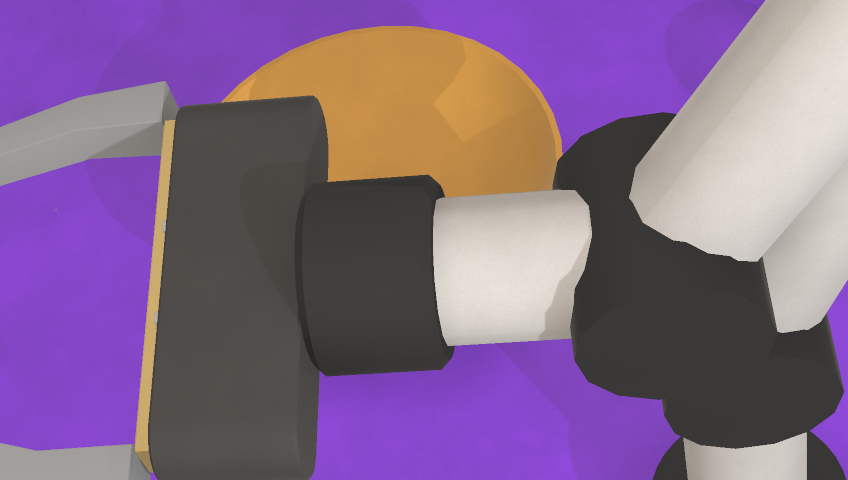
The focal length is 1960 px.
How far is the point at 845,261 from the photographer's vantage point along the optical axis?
64.0cm

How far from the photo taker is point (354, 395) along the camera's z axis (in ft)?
3.00

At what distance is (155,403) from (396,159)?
39.1 centimetres

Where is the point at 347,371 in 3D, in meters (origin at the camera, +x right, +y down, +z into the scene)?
(-0.025, 0.042, 0.630)

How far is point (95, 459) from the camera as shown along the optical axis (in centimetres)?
61.1

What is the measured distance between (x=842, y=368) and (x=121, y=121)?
37.2cm

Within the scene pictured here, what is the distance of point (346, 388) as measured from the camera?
918 mm

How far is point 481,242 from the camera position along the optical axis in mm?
612

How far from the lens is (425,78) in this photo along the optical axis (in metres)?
0.98

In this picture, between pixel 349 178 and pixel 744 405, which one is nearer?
pixel 744 405

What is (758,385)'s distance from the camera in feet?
2.22

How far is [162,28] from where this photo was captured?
3.504 ft

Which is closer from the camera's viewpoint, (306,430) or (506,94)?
(306,430)

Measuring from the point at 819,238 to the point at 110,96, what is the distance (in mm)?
246

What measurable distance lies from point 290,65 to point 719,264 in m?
0.43

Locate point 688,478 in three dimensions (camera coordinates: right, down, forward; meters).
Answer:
(0.108, 0.097, 0.797)

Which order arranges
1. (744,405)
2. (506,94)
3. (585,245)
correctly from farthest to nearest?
(506,94)
(744,405)
(585,245)

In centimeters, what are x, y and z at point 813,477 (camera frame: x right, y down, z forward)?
(16.2, 9.9, 81.5)

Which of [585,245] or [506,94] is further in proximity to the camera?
[506,94]

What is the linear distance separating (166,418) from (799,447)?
0.27m

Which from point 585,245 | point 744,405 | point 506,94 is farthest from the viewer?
point 506,94

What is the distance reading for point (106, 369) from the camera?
946mm

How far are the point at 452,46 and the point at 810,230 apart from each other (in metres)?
0.37
